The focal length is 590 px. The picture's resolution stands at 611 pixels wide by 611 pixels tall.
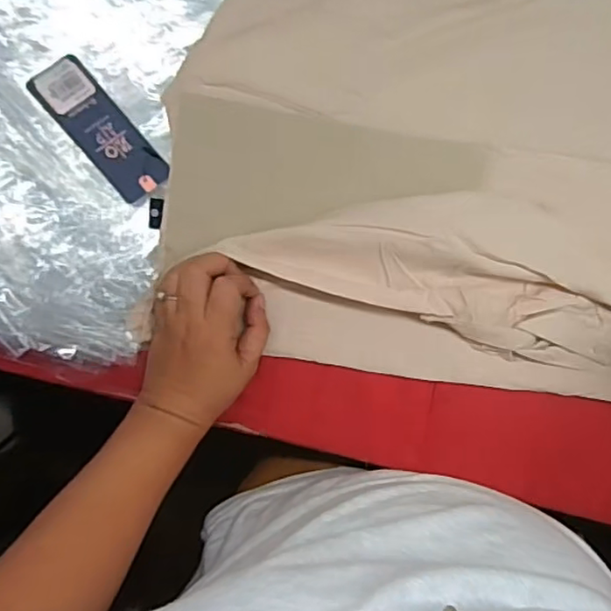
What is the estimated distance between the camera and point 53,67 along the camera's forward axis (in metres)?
0.527

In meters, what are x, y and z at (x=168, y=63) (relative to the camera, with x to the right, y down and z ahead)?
(-0.104, -0.198, 0.521)

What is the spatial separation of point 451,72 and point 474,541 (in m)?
0.376

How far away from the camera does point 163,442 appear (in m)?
0.490

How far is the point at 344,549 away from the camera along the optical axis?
0.302 m

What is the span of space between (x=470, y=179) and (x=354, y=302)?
0.483 ft

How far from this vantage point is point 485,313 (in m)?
0.477

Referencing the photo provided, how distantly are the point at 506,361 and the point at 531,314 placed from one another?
51 mm

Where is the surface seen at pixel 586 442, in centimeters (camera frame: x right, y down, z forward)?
(25.8, 12.5, 49.9)

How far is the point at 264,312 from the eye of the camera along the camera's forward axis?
1.749 feet

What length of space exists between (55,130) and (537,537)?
482 millimetres

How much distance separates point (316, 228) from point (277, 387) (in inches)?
5.70

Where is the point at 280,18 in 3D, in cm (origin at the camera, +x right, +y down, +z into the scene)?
(-1.4, -23.1, 49.7)

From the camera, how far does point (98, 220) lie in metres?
0.529

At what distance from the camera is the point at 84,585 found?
1.327ft

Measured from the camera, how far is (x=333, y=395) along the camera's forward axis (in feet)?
1.748

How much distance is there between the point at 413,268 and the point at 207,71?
231 millimetres

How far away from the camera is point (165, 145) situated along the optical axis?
53.0 centimetres
